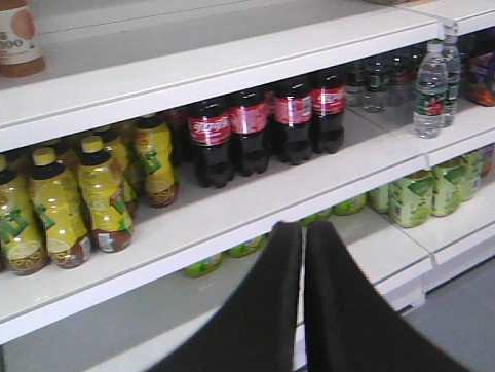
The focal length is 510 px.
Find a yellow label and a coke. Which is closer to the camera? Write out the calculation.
Yellow label: at (101, 184), depth ≈ 80.0 cm
Coke: at (210, 127), depth ≈ 95.3 cm
Comparison: 80.0 < 95.3
Answer: yellow label
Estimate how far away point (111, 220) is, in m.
0.832
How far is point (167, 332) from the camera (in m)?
1.029
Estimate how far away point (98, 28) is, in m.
0.978
